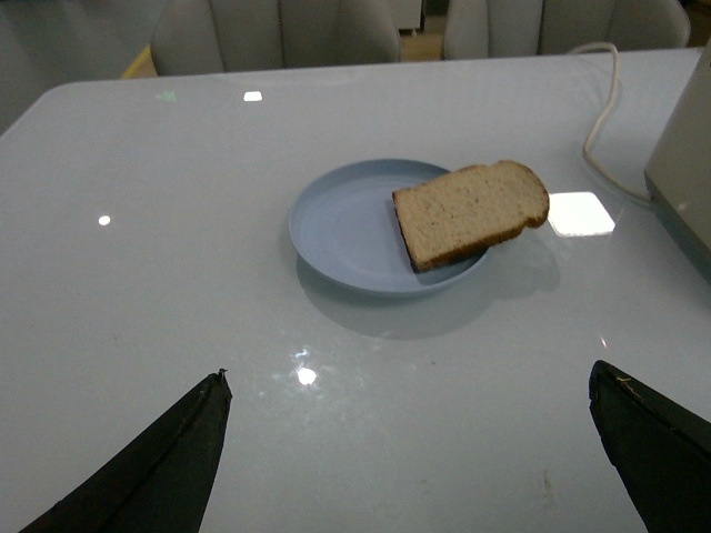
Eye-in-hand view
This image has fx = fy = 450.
Along the gripper's pointing direction, the plate at pixel <344, 230> lies ahead of the fingertips by 13.1 inches.
The separation between the fingertips and the bread at pixel <472, 208> measures 12.9 inches.
Laterally, the plate at pixel <344, 230> lies away from the gripper tips by 0.8 inches left.
